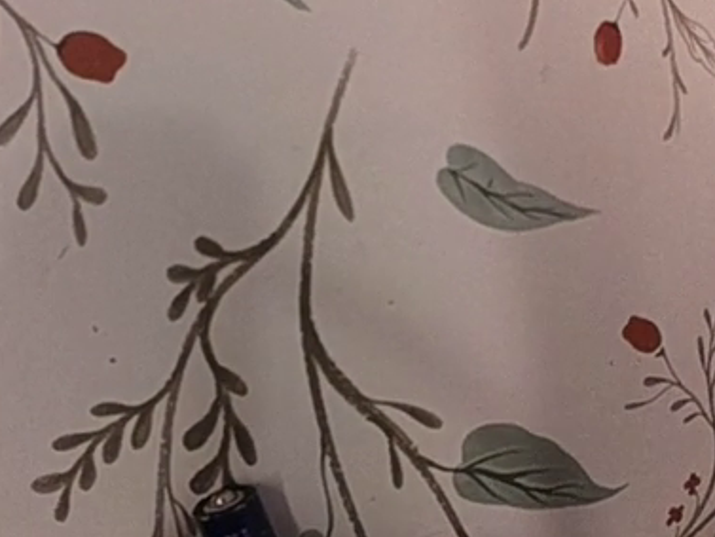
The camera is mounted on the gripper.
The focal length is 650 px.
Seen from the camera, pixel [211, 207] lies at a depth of 93 millimeters.
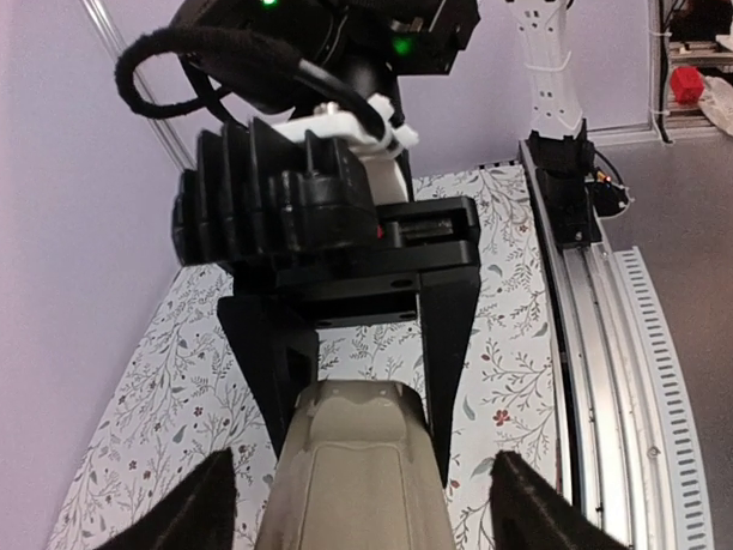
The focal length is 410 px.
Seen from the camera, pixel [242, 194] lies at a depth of 69 millimeters.
